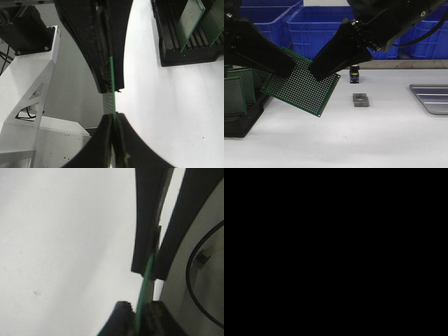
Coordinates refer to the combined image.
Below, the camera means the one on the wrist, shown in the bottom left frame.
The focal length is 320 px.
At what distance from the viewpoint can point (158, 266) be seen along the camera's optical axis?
13.7 centimetres

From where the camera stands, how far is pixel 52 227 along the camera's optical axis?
0.343 metres

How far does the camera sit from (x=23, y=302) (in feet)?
0.956

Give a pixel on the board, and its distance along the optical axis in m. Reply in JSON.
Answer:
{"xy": [147, 280], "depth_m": 0.128}

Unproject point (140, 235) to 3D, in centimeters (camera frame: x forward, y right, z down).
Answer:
(13.2, 1.2, -0.7)

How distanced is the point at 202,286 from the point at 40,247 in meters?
1.022

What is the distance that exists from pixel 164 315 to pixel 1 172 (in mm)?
314

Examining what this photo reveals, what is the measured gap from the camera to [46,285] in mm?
305

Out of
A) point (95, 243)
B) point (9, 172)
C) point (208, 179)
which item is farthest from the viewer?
point (9, 172)

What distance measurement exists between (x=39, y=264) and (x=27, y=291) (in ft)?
0.100

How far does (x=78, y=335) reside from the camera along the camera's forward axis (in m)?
0.286

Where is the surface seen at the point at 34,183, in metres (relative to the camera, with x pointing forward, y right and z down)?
(0.370, -0.087, -0.078)

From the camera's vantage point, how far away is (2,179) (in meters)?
0.363

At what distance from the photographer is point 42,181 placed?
37.5cm

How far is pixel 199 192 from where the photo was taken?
123 mm

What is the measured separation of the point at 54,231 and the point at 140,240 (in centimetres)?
22.0

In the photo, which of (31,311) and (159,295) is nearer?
(31,311)

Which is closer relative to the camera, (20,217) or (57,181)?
(20,217)
